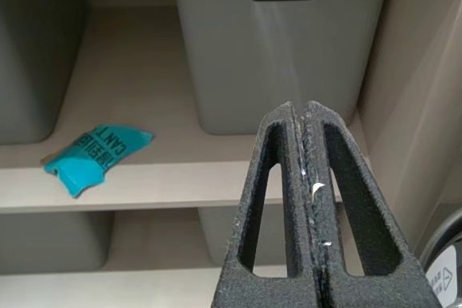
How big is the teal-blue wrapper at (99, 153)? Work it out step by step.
Actual size ≈ 12.3 cm
Opposite edges: (62, 182), (131, 128)
Apparent size = sqrt((131 - 62)^2 + (182 - 128)^2) = 88 px
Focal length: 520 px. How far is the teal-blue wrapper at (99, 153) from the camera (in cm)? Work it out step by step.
Distance from the camera = focal length * actual size / apparent size = 520 * 12.3 / 88 = 72.7 cm
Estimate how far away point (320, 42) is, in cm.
63.9
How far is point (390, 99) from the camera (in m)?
0.630
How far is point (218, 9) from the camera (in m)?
0.589
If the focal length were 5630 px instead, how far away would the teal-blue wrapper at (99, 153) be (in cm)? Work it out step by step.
Distance from the camera = focal length * actual size / apparent size = 5630 * 12.3 / 88 = 786.9 cm
